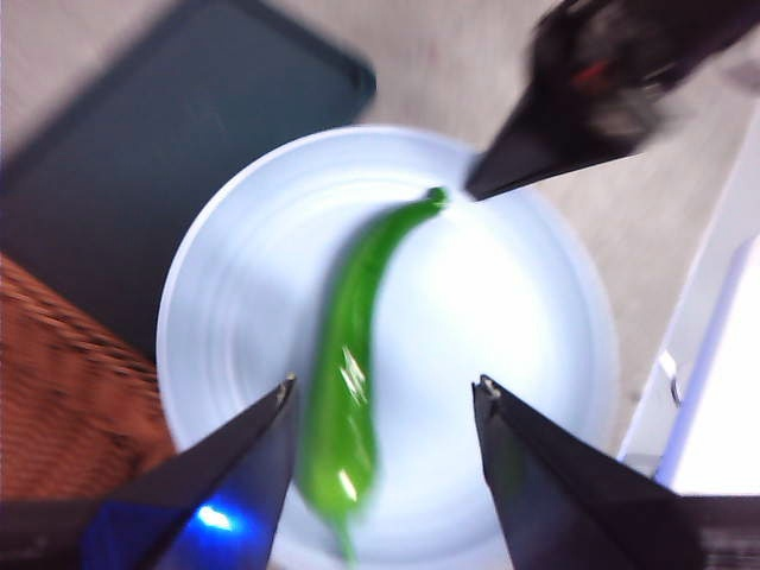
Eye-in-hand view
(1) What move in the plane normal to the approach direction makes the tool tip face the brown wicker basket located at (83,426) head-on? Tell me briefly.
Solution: Shift it 163mm to the left and 101mm down.
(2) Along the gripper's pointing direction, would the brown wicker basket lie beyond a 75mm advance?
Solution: yep
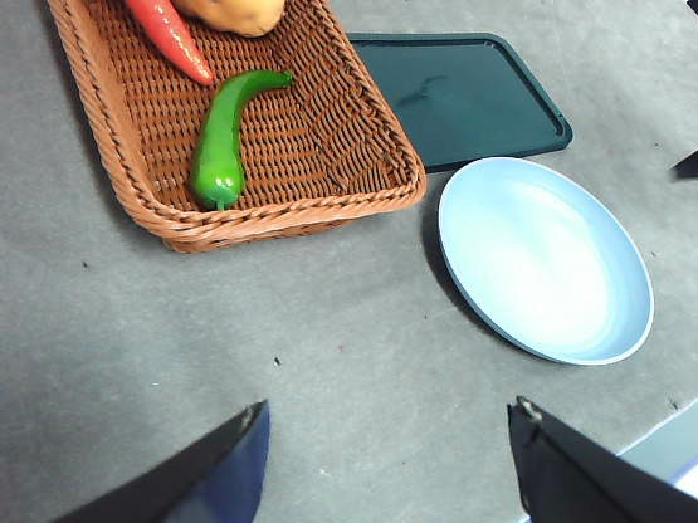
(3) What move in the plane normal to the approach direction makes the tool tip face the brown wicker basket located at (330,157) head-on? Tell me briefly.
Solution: Shift it 46mm to the left and 24mm up.
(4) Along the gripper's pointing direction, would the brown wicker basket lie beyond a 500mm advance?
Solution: nope
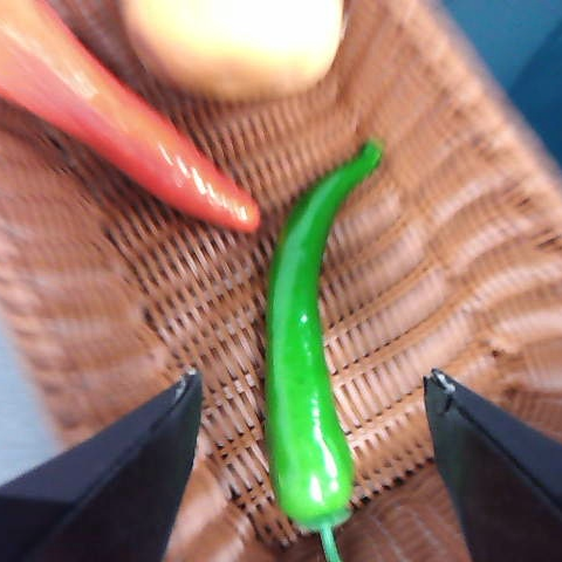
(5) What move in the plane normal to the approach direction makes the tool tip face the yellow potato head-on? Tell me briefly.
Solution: Shift it 35mm to the left and 84mm up.
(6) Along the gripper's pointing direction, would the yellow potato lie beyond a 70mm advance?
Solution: yep
